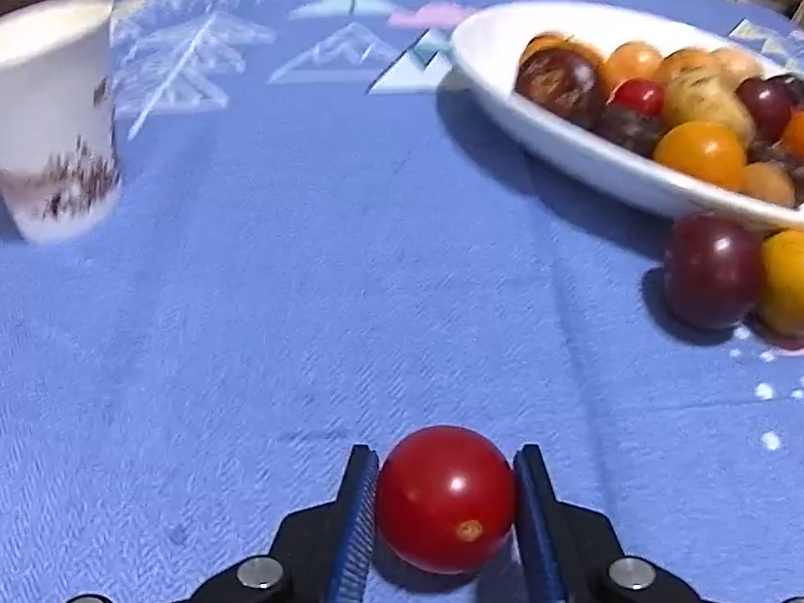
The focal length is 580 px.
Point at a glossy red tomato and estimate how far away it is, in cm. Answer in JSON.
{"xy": [445, 500], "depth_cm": 10.3}
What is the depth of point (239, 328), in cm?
17.4
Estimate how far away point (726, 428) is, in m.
0.162
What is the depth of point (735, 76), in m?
0.312
